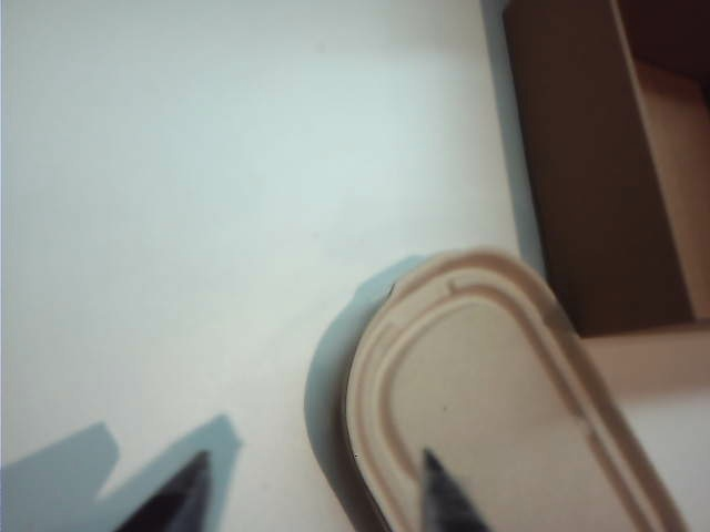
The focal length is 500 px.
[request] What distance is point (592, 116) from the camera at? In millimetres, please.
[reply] Roughly 244 millimetres.
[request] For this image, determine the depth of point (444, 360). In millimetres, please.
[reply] It's roughly 197 millimetres from the lens.
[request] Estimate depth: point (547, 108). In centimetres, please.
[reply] 26.6 centimetres, roughly.
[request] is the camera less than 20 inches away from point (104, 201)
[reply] Yes
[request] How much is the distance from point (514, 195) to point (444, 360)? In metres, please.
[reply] Roughly 0.104 metres in a straight line.
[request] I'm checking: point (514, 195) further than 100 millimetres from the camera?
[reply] Yes
